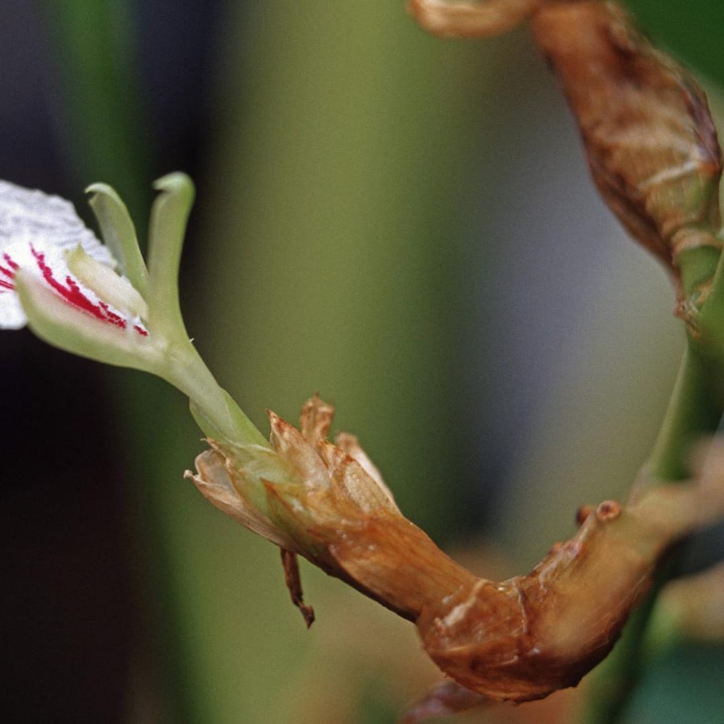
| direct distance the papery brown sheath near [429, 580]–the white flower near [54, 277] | 3.4 cm |
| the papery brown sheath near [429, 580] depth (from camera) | 10.9 cm |
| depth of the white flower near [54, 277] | 12.0 cm |
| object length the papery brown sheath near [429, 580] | 3.0 cm |
